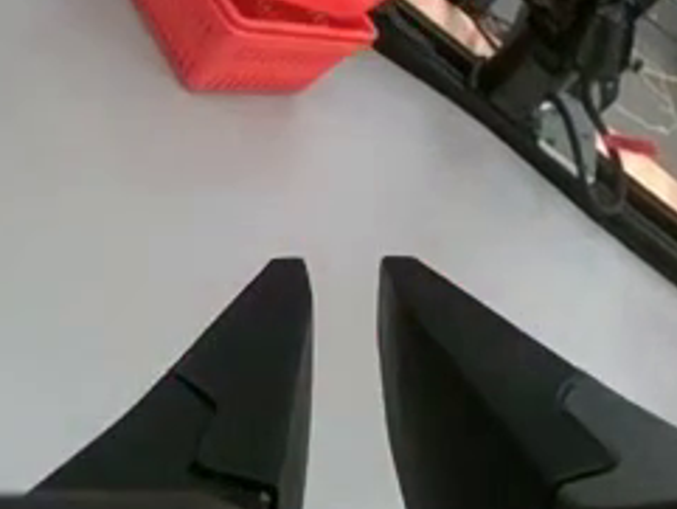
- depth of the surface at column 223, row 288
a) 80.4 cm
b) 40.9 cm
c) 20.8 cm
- b
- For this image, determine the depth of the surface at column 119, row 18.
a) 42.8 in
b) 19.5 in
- b
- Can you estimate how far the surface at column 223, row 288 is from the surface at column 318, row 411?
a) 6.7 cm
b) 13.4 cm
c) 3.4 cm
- a
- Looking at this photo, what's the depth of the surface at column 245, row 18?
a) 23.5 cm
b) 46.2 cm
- b
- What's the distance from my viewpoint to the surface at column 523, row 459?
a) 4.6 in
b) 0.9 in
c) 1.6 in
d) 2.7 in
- d
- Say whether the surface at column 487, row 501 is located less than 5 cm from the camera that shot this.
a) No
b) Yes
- a
